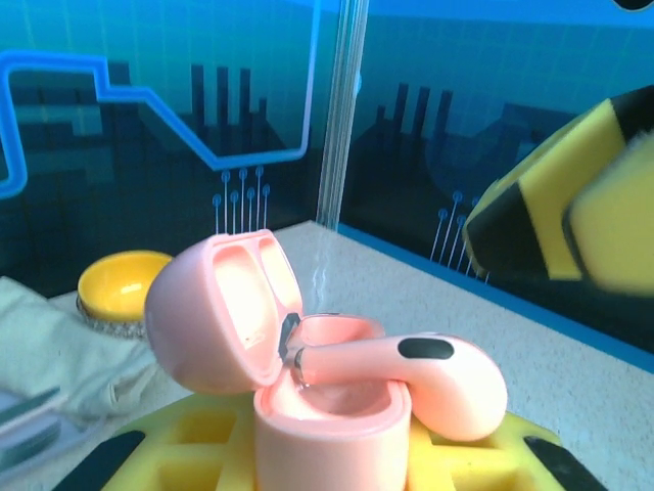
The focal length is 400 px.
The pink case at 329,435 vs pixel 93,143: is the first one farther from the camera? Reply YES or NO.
NO
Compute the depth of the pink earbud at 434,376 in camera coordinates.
56 mm
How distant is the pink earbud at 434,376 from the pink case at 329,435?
19 mm
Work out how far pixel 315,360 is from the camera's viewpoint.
65 mm
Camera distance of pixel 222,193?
676 mm
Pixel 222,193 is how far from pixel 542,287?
553 mm
